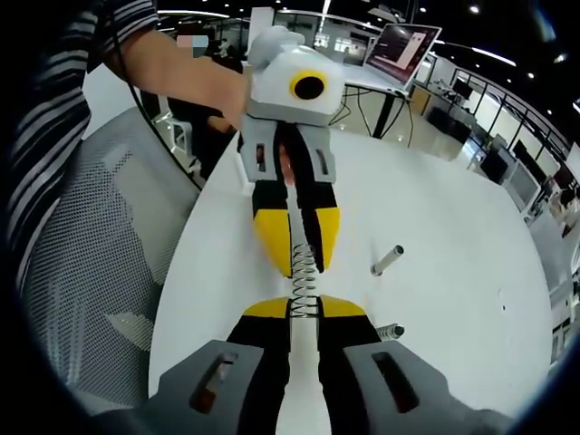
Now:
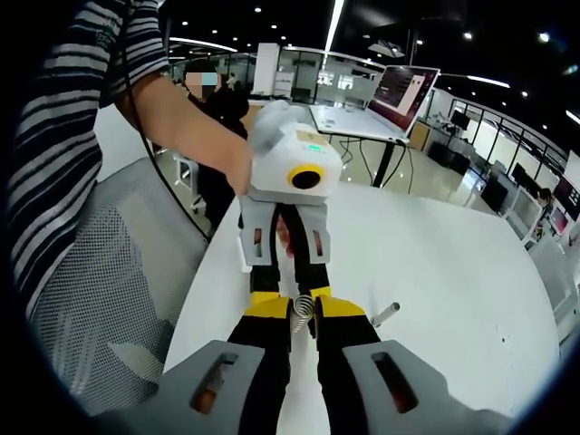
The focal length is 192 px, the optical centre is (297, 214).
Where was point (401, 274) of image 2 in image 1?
[402, 222]
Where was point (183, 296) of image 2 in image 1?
[173, 248]
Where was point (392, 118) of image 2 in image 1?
[392, 72]
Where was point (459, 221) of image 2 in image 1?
[460, 180]
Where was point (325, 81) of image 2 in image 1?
[323, 43]
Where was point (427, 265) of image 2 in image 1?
[428, 216]
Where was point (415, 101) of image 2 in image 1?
[415, 55]
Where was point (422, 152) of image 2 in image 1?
[422, 117]
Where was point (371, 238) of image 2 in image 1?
[370, 184]
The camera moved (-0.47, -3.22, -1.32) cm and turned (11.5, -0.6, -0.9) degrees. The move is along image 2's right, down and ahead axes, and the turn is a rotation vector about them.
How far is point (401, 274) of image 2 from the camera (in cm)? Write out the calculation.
In image 1: (402, 222)
Lens distortion: too large to triangulate
Depth ≈ 29.0 cm
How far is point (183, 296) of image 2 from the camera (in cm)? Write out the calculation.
In image 1: (173, 248)
Lens distortion: too large to triangulate
Depth ≈ 22.7 cm
